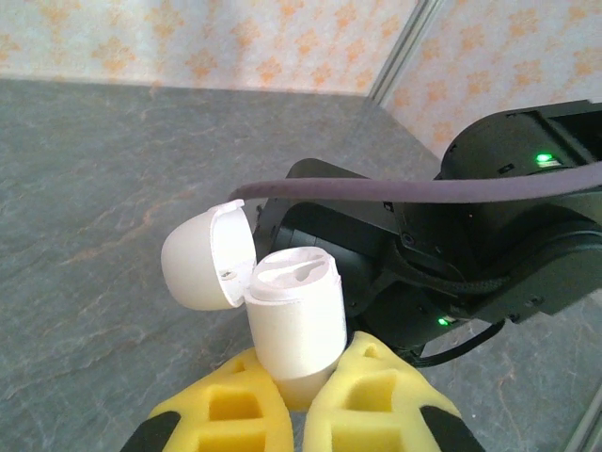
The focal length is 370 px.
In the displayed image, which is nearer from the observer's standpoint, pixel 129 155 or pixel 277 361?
pixel 277 361

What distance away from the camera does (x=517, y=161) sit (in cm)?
15.1

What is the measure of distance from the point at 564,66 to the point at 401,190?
30.35 inches

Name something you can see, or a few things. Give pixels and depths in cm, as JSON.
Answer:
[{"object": "charging case", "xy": [296, 325], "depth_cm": 7.1}]

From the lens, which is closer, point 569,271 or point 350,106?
point 569,271

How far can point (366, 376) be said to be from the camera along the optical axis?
0.07 m

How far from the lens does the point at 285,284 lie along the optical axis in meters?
0.07

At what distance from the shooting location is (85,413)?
265mm

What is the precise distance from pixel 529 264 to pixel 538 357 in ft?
1.47

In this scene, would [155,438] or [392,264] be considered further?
[392,264]

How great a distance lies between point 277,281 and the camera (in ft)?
0.25

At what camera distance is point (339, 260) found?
17.1 cm

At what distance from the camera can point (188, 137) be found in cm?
53.5

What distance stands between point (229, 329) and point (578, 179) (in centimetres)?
31.0

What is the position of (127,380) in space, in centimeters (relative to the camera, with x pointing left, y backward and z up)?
(13.4, -29.0, -12.2)

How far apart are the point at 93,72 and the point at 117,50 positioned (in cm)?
4.8

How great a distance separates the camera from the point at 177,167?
484mm

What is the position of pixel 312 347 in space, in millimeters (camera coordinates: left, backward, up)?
(-3, -73, -24)
